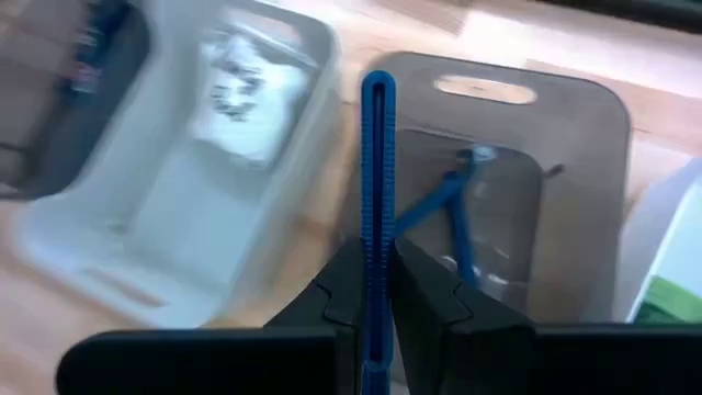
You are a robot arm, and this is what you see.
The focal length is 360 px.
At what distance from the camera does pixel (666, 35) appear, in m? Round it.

approx. 0.26 meters

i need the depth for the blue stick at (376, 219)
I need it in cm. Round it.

approx. 10 centimeters

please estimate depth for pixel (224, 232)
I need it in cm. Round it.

approx. 27 centimeters

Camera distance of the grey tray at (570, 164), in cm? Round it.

approx. 25 centimeters

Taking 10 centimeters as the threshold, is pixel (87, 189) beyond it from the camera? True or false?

true

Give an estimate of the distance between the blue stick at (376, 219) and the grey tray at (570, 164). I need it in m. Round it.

approx. 0.22 meters

